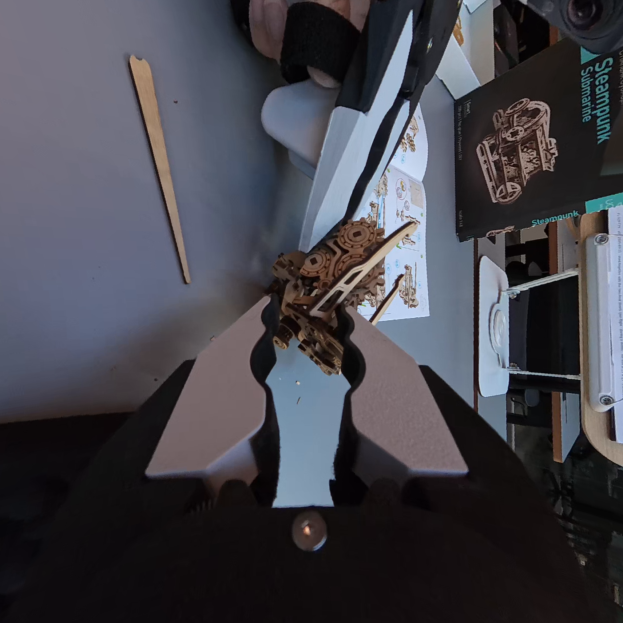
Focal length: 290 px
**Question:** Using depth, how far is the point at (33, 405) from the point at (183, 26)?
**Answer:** Close to 19.5 centimetres.

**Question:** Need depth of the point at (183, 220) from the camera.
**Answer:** It's roughly 15.4 centimetres from the lens.

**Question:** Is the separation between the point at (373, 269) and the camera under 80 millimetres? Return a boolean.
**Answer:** false

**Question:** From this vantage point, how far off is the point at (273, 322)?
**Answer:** Looks like 12.3 centimetres.

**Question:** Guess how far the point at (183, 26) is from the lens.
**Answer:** 16.2 centimetres or so.

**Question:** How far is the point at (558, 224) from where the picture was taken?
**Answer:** About 140.5 centimetres.

